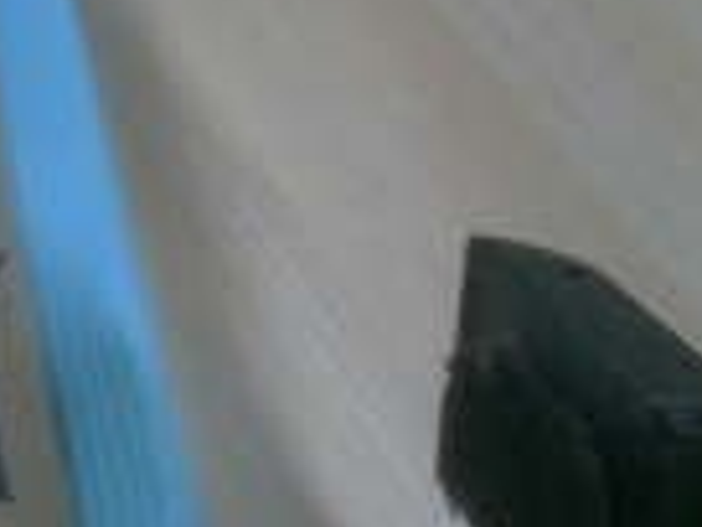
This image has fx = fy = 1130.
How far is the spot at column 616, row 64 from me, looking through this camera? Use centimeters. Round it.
Approximately 18 centimeters.
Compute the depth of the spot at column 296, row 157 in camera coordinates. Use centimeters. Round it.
Around 17 centimeters.
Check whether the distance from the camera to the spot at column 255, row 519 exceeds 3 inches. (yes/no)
Yes
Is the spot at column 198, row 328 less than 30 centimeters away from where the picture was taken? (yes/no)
Yes
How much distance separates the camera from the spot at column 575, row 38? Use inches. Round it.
Estimated at 7 inches.
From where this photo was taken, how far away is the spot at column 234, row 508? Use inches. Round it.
About 6 inches from the camera.
